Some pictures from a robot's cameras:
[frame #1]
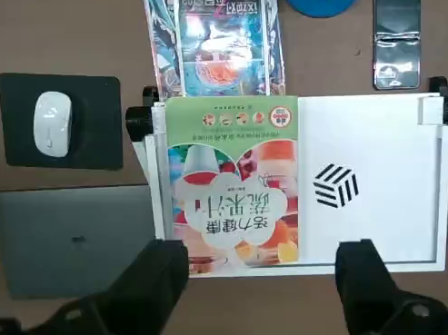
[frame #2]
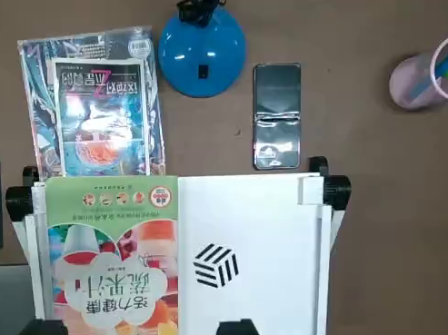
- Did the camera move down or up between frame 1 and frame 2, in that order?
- Up
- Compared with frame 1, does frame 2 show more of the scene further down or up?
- Up
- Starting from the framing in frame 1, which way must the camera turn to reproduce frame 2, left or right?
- Right
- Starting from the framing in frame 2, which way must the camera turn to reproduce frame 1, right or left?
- Left
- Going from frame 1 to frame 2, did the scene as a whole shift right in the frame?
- No
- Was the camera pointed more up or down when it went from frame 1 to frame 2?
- Up
